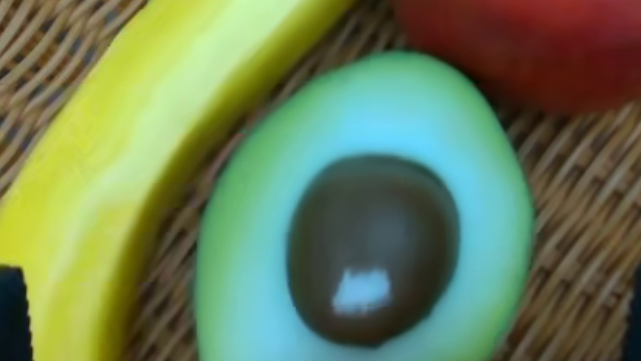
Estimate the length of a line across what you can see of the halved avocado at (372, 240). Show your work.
Real size ≈ 6.2 cm
Opposite edges: (198, 240), (531, 240)
Size in the image = 531 − 198 = 333 px
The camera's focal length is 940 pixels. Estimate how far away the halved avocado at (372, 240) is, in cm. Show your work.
Depth = focal length × real size ÷ size in the image = 940 × 6.2 ÷ 333 = 17.5 cm
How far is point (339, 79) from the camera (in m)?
0.183
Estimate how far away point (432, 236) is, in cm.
16.3
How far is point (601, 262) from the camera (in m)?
0.209
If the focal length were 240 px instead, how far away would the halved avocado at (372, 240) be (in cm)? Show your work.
Depth = focal length × real size ÷ size in the image = 240 × 6.2 ÷ 333 = 4.5 cm
